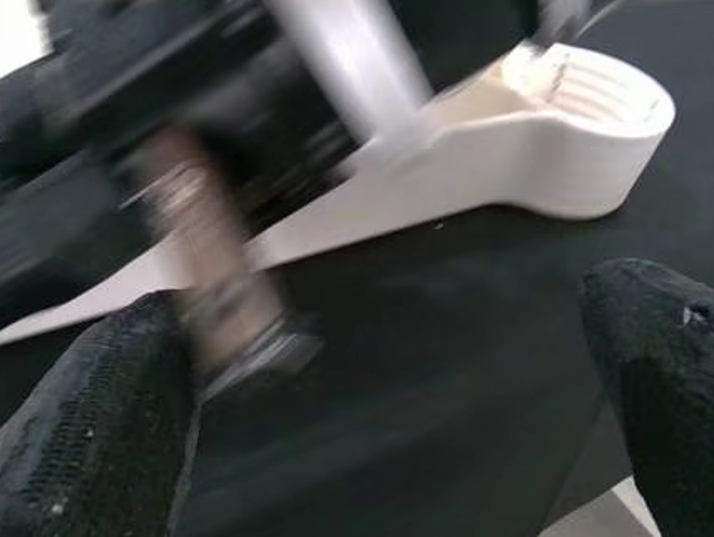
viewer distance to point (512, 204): 27.4 cm.
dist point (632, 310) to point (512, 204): 19.4 cm.
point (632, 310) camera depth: 8.5 cm.
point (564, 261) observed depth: 25.6 cm.
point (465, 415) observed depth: 22.2 cm.
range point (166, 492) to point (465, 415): 15.4 cm.
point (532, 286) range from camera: 24.8 cm.
